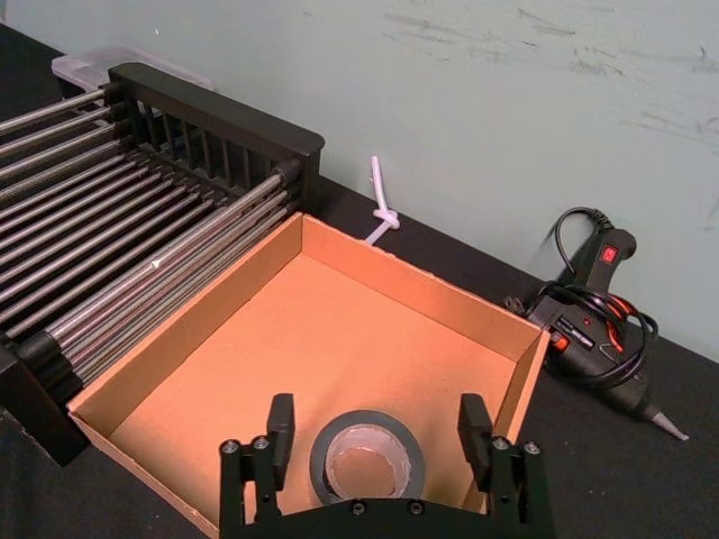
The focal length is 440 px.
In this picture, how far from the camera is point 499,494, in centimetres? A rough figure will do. Roughly 14 cm.
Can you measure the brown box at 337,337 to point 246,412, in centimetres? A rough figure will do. Roughly 8 cm.
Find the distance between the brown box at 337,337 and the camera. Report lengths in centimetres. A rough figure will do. Roughly 31 cm.
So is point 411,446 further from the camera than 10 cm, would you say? Yes.
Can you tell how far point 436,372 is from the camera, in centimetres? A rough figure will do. Roughly 30 cm.
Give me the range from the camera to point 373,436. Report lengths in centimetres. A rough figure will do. Roughly 25 cm.
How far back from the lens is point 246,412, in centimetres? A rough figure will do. Roughly 27 cm.
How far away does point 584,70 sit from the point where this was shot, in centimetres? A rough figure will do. Roughly 28 cm.
